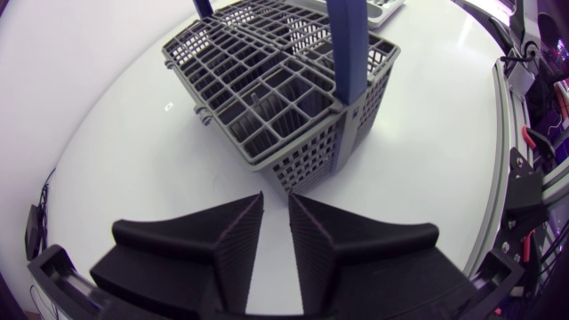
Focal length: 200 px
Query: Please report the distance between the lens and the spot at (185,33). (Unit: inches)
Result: 7.7 in
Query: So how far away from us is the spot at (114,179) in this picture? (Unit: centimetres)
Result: 27.3 cm
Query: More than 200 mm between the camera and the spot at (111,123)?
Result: yes
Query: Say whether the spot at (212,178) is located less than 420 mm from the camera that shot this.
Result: yes
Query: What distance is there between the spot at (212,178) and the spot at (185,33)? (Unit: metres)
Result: 0.181 m
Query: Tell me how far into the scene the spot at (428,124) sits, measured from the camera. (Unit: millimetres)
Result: 212 mm
